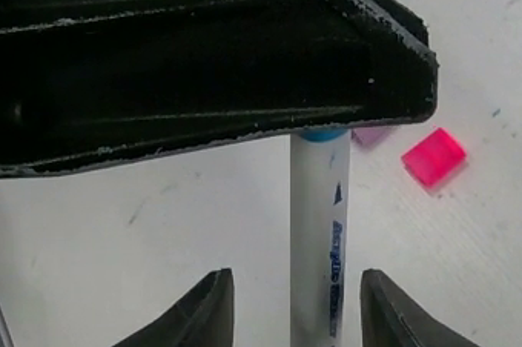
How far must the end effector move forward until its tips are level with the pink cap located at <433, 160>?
~0.160 meters
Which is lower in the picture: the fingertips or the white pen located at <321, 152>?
the fingertips
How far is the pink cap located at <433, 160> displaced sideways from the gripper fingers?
right by 0.080 meters
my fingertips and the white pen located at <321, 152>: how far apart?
~0.046 meters
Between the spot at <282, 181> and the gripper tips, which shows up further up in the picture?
the spot at <282, 181>
